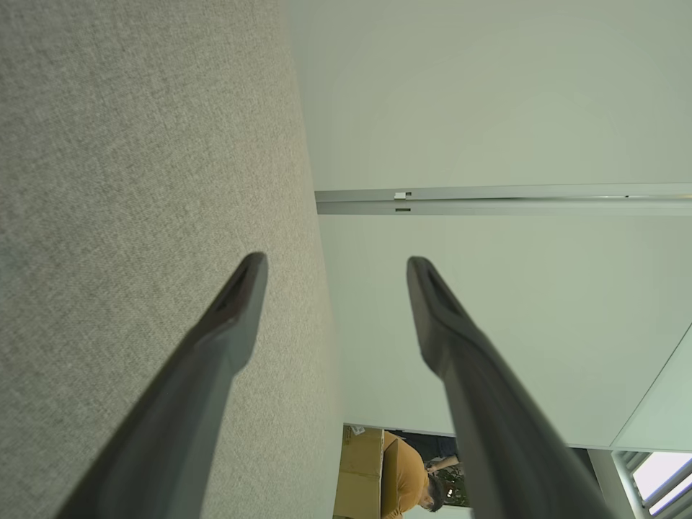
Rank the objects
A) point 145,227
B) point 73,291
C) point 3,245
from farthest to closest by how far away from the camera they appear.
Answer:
1. point 145,227
2. point 73,291
3. point 3,245

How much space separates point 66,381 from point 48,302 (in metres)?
0.029

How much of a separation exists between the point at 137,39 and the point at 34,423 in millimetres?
142

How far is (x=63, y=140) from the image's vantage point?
0.341 feet

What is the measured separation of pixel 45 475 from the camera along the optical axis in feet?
0.355

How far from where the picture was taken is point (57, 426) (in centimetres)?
11.0

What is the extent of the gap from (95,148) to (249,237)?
127mm

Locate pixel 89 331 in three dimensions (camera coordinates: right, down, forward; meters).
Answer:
(-0.091, 0.026, 0.119)

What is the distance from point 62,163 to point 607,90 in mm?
616

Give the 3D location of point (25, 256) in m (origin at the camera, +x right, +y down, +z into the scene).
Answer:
(-0.095, -0.001, 0.096)

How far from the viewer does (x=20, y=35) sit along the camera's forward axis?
0.289 feet

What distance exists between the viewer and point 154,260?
0.146 metres

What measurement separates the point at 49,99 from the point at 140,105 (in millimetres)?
38

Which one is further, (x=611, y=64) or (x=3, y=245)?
(x=611, y=64)

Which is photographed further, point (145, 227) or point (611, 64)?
point (611, 64)

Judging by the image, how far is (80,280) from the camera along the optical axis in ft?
0.373

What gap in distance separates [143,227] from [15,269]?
0.162ft

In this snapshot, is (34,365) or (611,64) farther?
(611,64)

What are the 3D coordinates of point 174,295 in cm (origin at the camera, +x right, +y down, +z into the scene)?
(-8.0, 1.7, 15.9)

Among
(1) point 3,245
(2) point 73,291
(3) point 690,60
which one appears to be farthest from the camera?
(3) point 690,60

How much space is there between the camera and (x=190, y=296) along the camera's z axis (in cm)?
17.3

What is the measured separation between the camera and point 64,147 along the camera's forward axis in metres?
0.104

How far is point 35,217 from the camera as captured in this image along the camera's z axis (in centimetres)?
9.8
